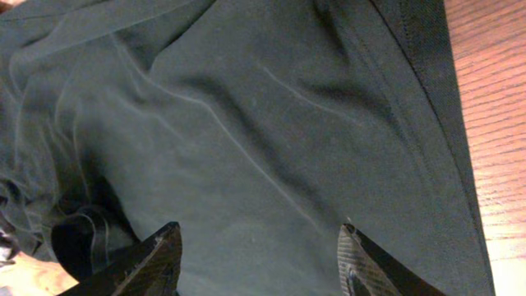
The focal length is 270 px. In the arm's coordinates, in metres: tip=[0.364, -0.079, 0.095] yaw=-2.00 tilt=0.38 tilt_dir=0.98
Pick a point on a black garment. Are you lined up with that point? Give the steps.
Black garment: at (258, 114)
Spot straight below the gripper: (318, 145)
Offset right in the picture ≈ -0.046 m
Offset up in the picture ≈ 0.017 m
Picture right, in the arm's axes = (cos(yaw), sin(yaw)) = (cos(-2.00), sin(-2.00)) = (-0.416, -0.909)
Picture up, in the arm's axes = (-sin(yaw), cos(yaw)) = (0.909, -0.416)
Move = offset right × picture right + offset up × picture up = -0.046 × (-0.416, -0.909) + 0.017 × (0.909, -0.416) = (0.035, 0.035) m
New position = tip + move = (0.364, -0.079) + (0.035, 0.035) = (0.399, -0.044) m
Length of the move = √(0.035² + 0.035²) = 0.049 m
Lined up (within 0.02 m)? 0.049 ≥ 0.02, so no
